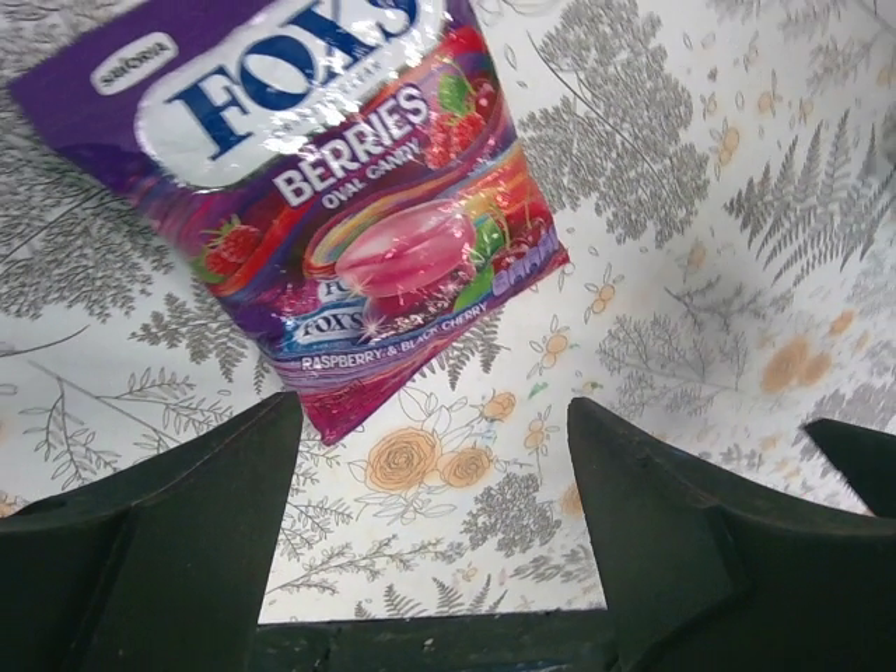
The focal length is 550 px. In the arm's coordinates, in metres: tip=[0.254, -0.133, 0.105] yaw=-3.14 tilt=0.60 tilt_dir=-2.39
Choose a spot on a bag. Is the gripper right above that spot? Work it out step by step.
Bag: at (322, 150)
Where the gripper would land: (352, 313)
Offset right in the image ≈ -0.009 m
Offset up in the image ≈ 0.060 m
Image right, in the arm's axes = (cos(yaw), sin(yaw)) = (cos(-3.14), sin(-3.14)) = (-1.000, -0.002)
Image up, in the arm's axes = (-sin(yaw), cos(yaw)) = (0.002, -1.000)
Move = offset right × image right + offset up × image up = -0.009 × (-1.000, -0.002) + 0.060 × (0.002, -1.000) = (0.009, -0.060) m
Goal = tip + move = (0.254, -0.133) + (0.009, -0.060) = (0.263, -0.193) m
Length of the move = √(0.009² + (-0.060)²) = 0.061 m
Lined up (within 0.02 m)? 0.061 ≥ 0.02, so no
